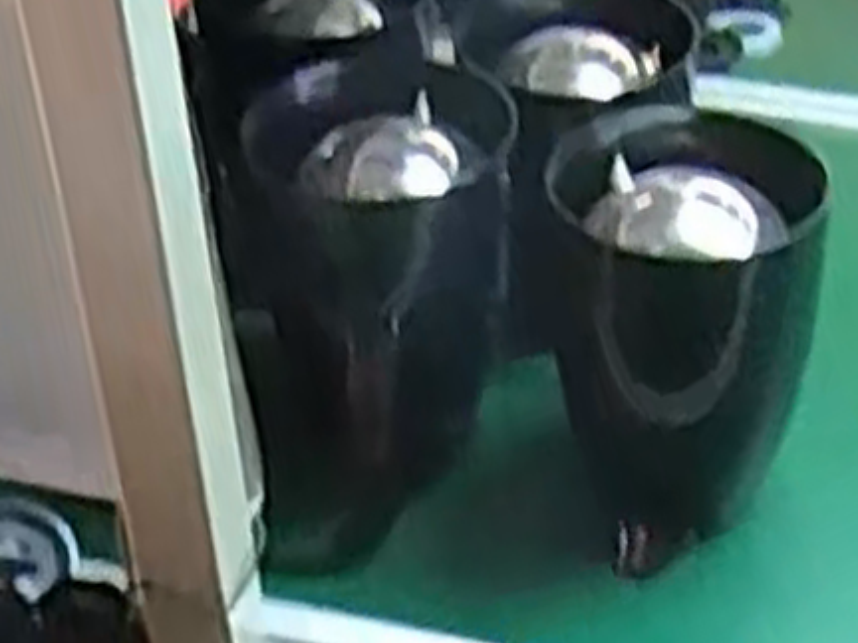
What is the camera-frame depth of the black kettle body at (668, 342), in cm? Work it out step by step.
Opposite edges: (641, 106), (668, 567)
True size across the view ≈ 22.5 cm
Size in the image = √((668 − 641)² + (567 − 106)²) = 462 px
Focal length ≈ 1590 px
Distance from the camera = focal length × true size / size in the image = 1590 × 22.5 / 462 = 77.4 cm
